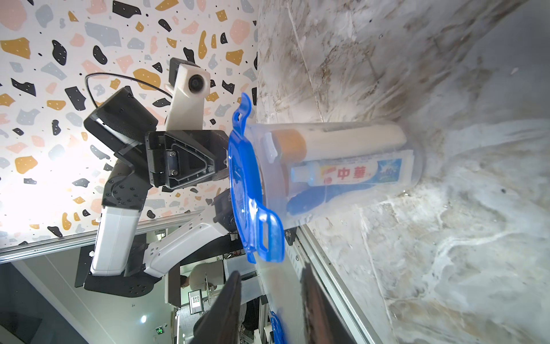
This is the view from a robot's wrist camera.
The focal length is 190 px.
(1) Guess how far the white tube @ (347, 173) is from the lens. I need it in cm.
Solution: 14.8
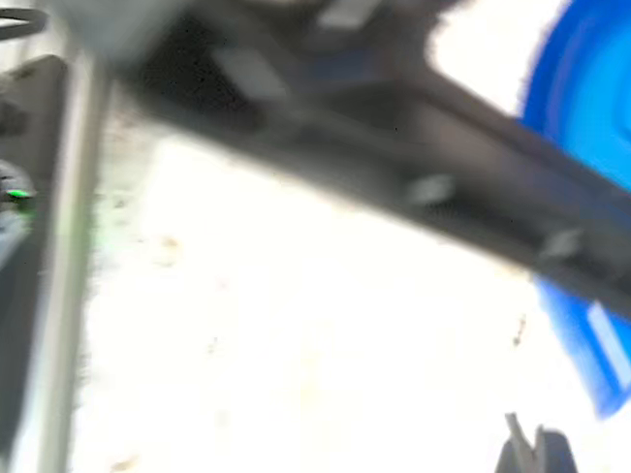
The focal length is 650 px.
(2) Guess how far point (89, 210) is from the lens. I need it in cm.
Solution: 36.7
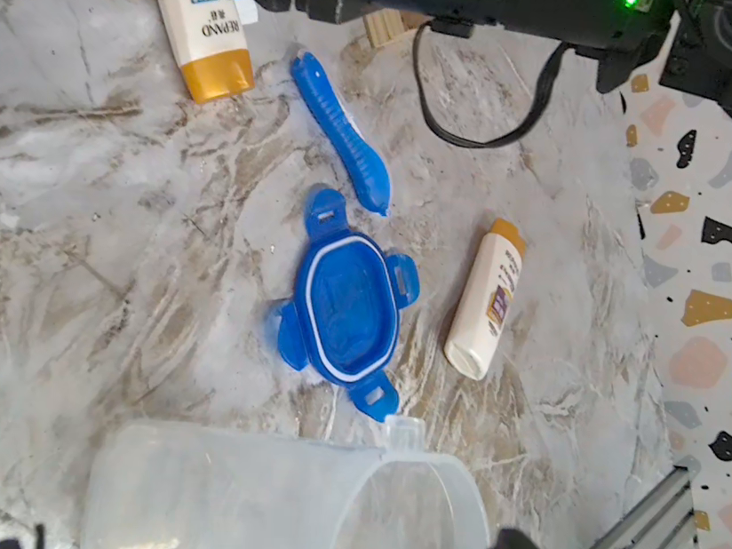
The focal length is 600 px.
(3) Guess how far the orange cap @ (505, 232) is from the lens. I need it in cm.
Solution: 48.2
